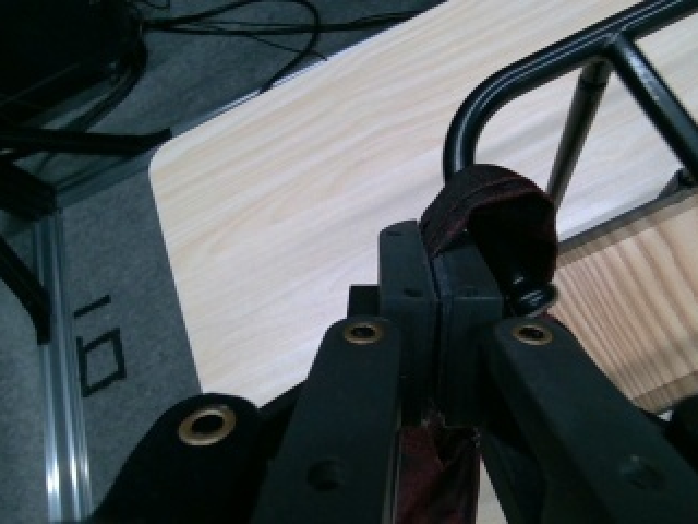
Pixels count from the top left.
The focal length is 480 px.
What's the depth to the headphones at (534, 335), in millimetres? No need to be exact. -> No headphones in this image.
Locate the black rack with one point. -> (622, 66)
What's the distance from my viewpoint to the spot at (398, 33), in millimetres? No need to be exact. -> Approx. 375 mm.
